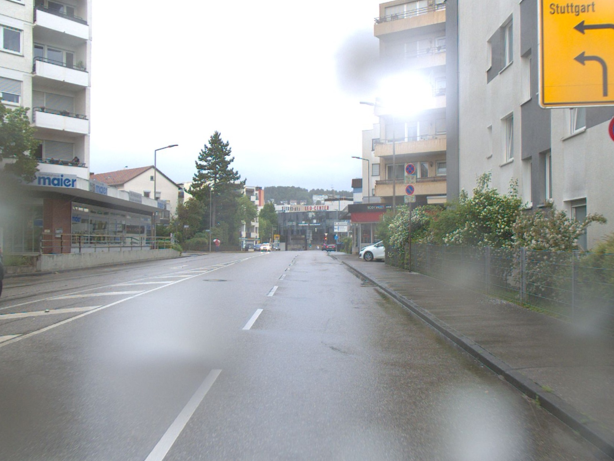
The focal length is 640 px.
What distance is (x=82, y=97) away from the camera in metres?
39.6

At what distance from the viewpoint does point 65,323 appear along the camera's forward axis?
1037 centimetres

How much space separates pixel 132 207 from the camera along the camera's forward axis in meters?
46.6

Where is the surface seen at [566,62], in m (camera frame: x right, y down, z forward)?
(3.14, -1.94, 7.75)

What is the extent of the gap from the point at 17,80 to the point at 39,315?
94.0ft

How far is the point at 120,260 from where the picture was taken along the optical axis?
37915 millimetres

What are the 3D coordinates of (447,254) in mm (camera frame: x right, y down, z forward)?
(4408, 715, 20175)

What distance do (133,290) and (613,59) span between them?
12126 mm

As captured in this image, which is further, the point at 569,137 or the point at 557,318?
the point at 569,137

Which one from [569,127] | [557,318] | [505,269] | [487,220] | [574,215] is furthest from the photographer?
[487,220]

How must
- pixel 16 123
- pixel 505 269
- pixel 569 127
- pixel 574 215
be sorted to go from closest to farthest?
pixel 574 215
pixel 505 269
pixel 569 127
pixel 16 123

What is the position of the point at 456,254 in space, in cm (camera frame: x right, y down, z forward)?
(434, 65, 1863)

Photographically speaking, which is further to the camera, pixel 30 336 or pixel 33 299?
pixel 33 299

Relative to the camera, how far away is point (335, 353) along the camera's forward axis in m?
8.40

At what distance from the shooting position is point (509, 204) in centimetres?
1672

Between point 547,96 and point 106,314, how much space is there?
8.18m

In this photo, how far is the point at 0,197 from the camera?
101 feet

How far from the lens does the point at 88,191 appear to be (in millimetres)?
33859

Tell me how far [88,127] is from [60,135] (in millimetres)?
1891

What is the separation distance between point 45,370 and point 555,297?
30.9ft

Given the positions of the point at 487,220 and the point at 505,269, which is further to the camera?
the point at 487,220

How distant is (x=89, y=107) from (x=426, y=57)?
1386 inches

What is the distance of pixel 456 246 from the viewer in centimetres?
1874
